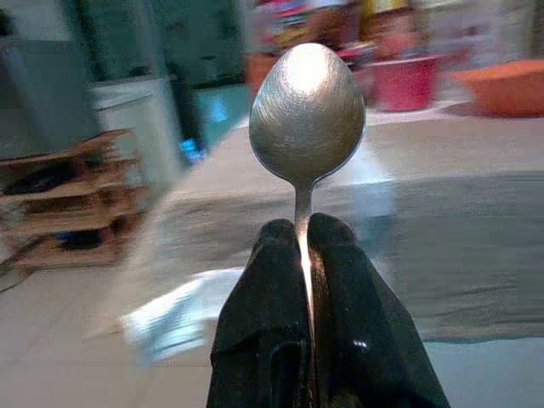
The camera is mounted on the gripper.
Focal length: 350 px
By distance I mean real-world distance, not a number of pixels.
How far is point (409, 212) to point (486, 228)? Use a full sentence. The straight-line distance between point (409, 212) and point (486, 228) is 7.6 cm.
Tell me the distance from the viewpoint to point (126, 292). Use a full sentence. The depth at point (126, 292) is 31.7 cm.
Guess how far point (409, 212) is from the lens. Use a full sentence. Looking through the camera, point (409, 212) is about 31.5 cm away.
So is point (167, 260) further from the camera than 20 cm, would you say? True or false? True
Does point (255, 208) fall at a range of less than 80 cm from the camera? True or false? True
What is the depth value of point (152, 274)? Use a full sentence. Relative to the camera, point (152, 274) sits at a depth of 32.2 cm.
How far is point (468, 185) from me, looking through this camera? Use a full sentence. Seen from the camera, point (468, 185) lies at a depth of 30.0 cm.
